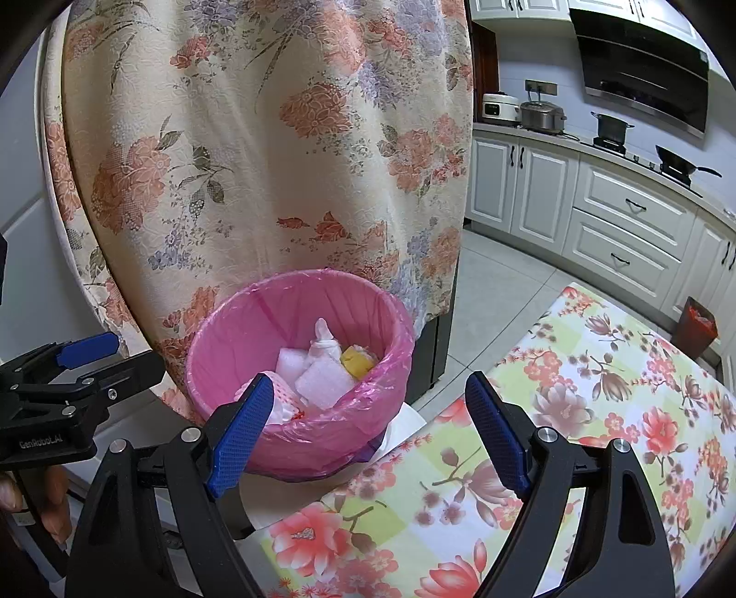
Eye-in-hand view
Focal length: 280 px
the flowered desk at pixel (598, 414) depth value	9.0 inches
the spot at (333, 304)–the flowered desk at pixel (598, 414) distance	14.7 inches
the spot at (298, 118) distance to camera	10.6 inches
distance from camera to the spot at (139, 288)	9.0 inches
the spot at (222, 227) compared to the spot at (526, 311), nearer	the spot at (222, 227)
